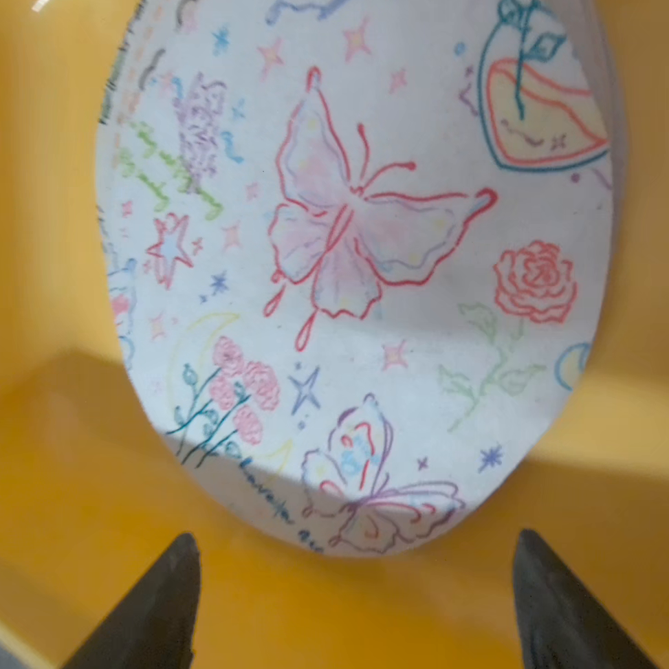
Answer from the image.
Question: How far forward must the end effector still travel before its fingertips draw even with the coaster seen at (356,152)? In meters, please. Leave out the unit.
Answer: 0.076

